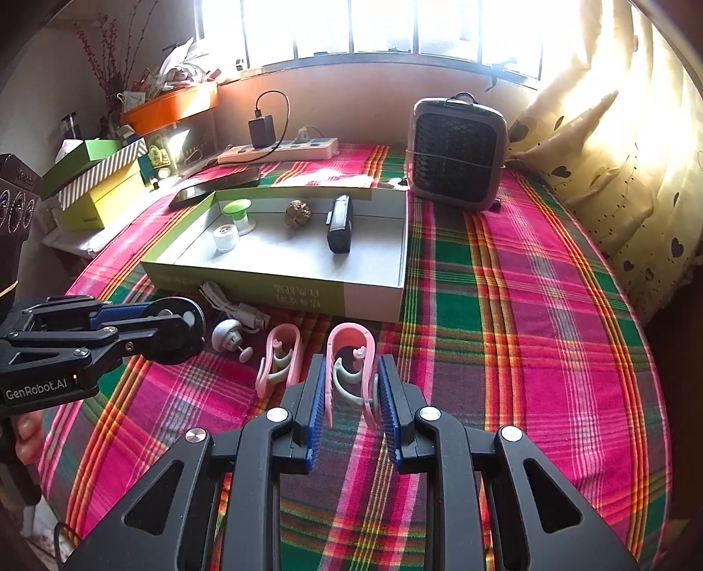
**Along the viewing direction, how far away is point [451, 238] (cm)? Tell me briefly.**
The depth is 26.3 cm.

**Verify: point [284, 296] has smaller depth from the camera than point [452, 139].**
yes

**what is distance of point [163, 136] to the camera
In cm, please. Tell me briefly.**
Roughly 45.2 cm.

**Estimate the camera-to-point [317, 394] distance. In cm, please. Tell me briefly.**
About 9.2 cm.

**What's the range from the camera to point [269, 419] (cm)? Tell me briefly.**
Roughly 7.5 cm.

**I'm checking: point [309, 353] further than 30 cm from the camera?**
no

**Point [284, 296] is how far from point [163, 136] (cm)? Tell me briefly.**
Around 61.2 cm, point to point.

